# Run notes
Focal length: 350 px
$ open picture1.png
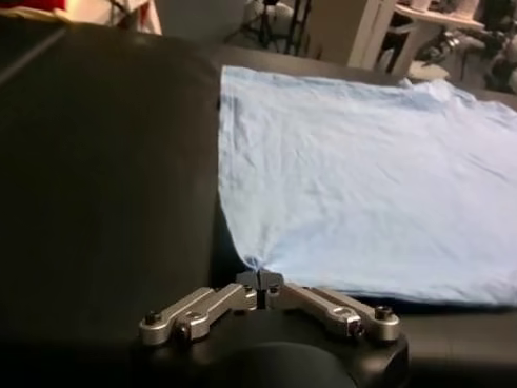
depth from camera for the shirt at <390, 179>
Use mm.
390 millimeters

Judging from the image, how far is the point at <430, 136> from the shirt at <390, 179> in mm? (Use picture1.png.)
161 millimeters

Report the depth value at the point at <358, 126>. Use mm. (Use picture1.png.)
483 millimeters

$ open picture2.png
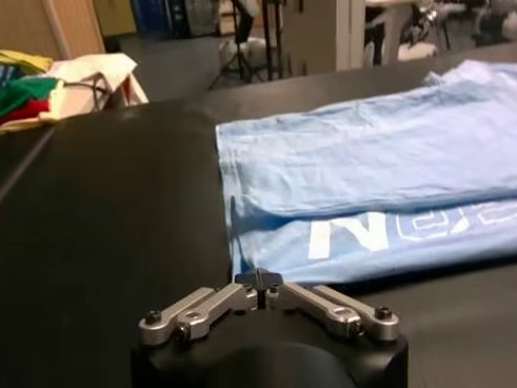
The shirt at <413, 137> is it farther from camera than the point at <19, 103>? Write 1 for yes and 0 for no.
0

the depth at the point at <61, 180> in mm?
405 millimeters

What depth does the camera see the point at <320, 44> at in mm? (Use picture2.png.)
1441 millimeters

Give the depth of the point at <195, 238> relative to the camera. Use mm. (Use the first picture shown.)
278 millimeters

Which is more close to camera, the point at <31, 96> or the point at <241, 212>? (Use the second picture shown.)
the point at <241, 212>

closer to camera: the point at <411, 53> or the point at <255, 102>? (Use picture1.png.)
the point at <255, 102>

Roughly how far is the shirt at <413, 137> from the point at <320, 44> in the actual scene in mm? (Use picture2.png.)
1195 millimeters

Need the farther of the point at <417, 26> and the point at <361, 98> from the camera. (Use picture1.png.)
the point at <417, 26>

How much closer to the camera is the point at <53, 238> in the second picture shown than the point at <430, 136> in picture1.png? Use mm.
188 millimeters

